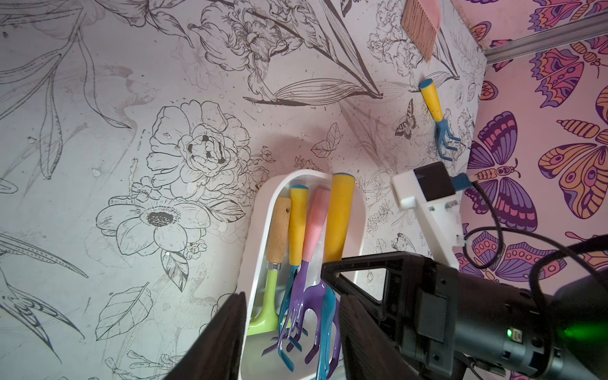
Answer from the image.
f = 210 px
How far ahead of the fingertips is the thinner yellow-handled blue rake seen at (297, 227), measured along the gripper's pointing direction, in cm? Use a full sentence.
The approach depth from the fingertips to the thinner yellow-handled blue rake seen at (297, 227) is about 16.8 cm.
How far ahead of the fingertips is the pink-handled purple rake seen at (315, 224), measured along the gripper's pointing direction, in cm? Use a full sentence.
The approach depth from the fingertips to the pink-handled purple rake seen at (315, 224) is about 17.9 cm.
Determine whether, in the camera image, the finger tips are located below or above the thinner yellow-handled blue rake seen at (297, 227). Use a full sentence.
The finger tips appear below the thinner yellow-handled blue rake seen at (297, 227) in the camera image.
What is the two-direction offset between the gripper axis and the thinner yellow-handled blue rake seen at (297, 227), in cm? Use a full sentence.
The in-plane displacement from the gripper axis to the thinner yellow-handled blue rake seen at (297, 227) amounts to 0.4 cm to the right and 8.5 cm down.
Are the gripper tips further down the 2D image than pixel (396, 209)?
Yes.
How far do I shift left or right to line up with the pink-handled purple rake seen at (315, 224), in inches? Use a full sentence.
In the left-right direction, the pink-handled purple rake seen at (315, 224) is displaced from the claw by 1.2 in to the right.
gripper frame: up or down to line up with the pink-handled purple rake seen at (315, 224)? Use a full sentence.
In the gripper frame, pointing straight at the pink-handled purple rake seen at (315, 224) requires the gripper to move down.
